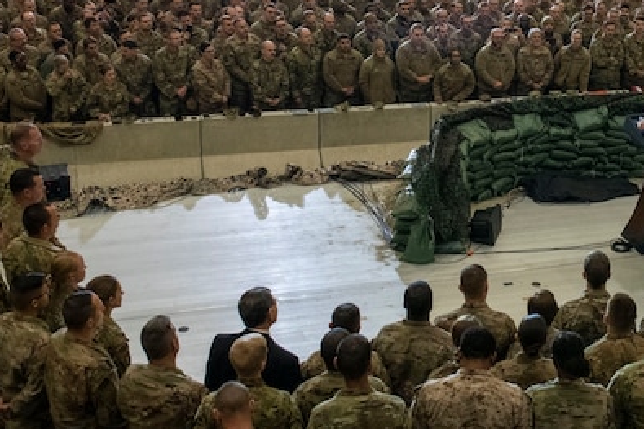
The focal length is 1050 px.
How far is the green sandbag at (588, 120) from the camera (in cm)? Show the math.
Endpoints: (573, 119), (607, 112)
Physical size ≈ 36.4 cm
Size in pixels = √((607 − 573)² + (119 − 112)²) = 35 px
Distance from the camera = focal length × physical size / size in pixels = 1050 × 36.4 / 35 = 1092.0 cm
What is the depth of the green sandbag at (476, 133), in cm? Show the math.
Endpoints: (462, 136), (487, 125)
Physical size ≈ 27.4 cm
Size in pixels = √((487 − 462)² + (136 − 125)²) = 27 px
Distance from the camera = focal length × physical size / size in pixels = 1050 × 27.4 / 27 = 1065.6 cm
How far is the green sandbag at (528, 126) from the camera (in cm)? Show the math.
Endpoints: (514, 124), (544, 124)
Physical size ≈ 30.7 cm
Size in pixels = 544 − 514 = 30 px
Distance from the camera = focal length × physical size / size in pixels = 1050 × 30.7 / 30 = 1074.5 cm
